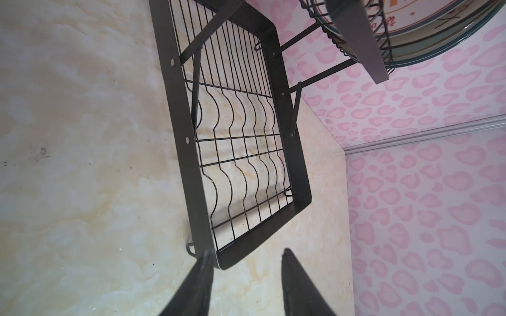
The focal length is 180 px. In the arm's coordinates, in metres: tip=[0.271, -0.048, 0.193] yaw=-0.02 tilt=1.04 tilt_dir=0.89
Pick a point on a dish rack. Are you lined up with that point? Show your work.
Dish rack: pixel (232, 110)
Where the gripper would land if lowered vertically: (138, 232)
Error right in the image ≈ 0.130 m
Error up in the image ≈ 0.204 m
Image right, in the arm's axes = (cos(yaw), sin(yaw)) = (cos(-0.02), sin(-0.02)) = (1.000, -0.020)
Image up, in the arm's axes = (-sin(yaw), cos(yaw)) = (0.020, 1.000)
Move = error right · image right + error up · image up = 0.130 · (1.000, -0.020) + 0.204 · (0.020, 1.000) = (0.134, 0.201) m
New position = tip + move = (0.271, -0.048) + (0.134, 0.201) = (0.405, 0.153) m
Distance to move = √(0.134² + 0.201²) = 0.242 m
Lined up (within 0.02 m)? 0.242 ≥ 0.02, so no
